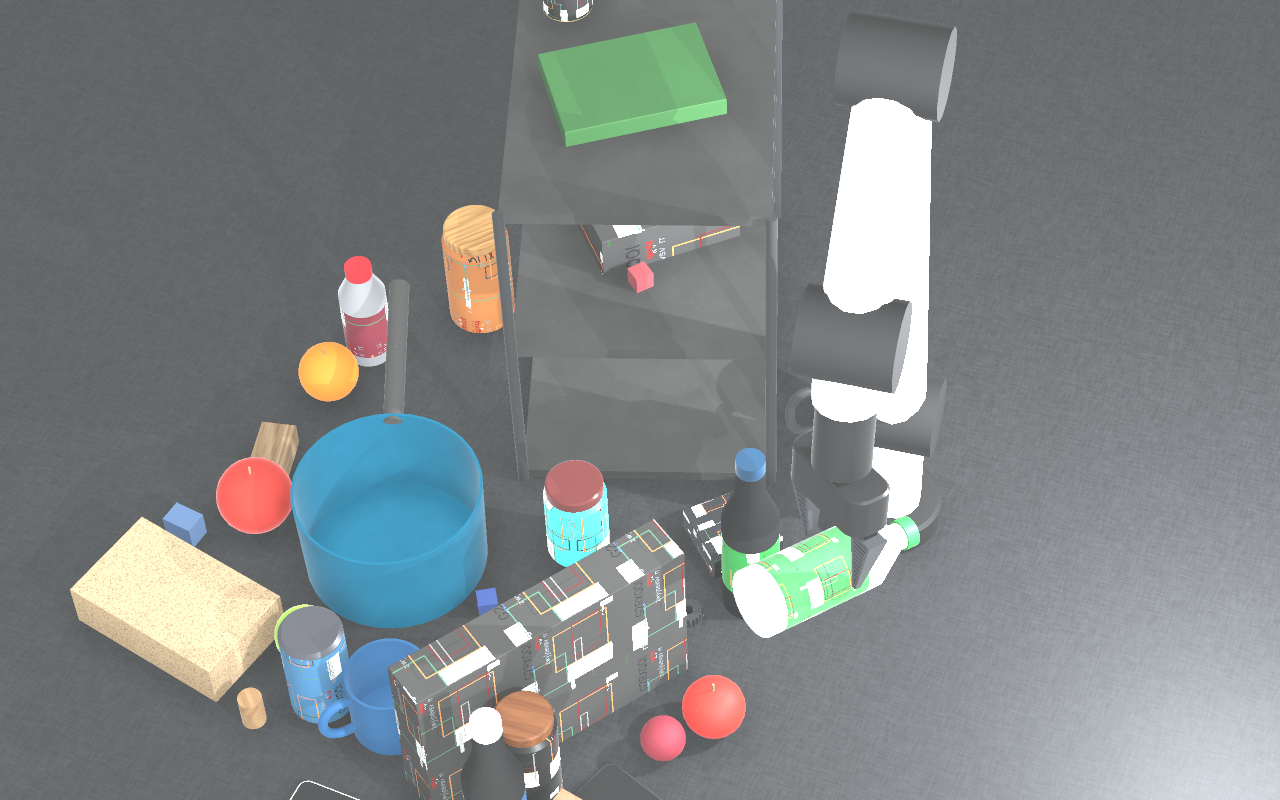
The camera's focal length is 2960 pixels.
### What is the distance between the camera and point <620, 231>, in m? Digits only.
3.09

### Judge whether the pot at pixel <391, 507> lies more than 2 m away from the camera. Reply YES or NO.
YES

### i need the depth for the cylinder at pixel <251, 708>
Report lengths in m. Digits only.
3.00

### Check: the block at pixel <185, 524> nearer than 5 m to camera? Reply YES or NO.
YES

### What is the direct line distance between the block at pixel <185, 524> and the cylinder at pixel <251, 708>, in m? Digits only.
0.26

